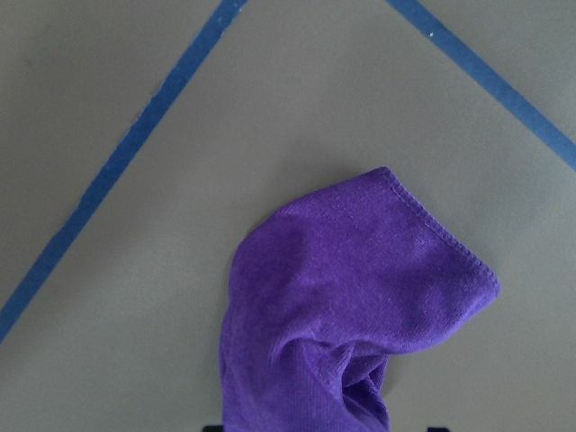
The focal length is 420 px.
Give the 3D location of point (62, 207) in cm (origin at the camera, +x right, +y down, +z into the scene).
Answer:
(-12.0, -0.4, 22.1)

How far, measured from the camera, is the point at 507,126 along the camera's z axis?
0.742 ft

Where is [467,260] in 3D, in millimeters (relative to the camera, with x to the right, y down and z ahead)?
(96, 25, 224)

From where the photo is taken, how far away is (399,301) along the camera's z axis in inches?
8.15

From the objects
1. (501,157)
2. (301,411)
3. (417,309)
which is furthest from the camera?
(501,157)

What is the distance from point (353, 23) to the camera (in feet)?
0.694

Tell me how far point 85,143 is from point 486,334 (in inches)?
9.87

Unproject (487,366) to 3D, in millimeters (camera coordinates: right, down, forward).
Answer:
(121, 93, 253)

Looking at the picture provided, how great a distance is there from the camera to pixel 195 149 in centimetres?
21.9

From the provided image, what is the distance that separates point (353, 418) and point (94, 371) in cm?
15.6

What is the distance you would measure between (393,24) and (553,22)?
85 millimetres

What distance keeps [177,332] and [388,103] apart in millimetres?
172

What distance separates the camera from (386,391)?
25.2cm

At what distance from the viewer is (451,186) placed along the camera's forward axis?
231mm

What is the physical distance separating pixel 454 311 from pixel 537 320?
3.02 inches

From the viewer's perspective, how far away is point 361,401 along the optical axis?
0.229 metres

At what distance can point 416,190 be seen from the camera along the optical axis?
23.0 cm

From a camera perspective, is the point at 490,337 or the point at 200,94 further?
the point at 490,337

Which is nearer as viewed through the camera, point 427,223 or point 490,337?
point 427,223

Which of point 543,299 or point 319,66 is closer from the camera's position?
point 319,66

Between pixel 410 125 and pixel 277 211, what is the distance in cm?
8.5

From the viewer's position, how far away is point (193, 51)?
210 mm

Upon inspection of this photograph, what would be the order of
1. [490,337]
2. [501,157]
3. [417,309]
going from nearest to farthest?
[417,309], [501,157], [490,337]
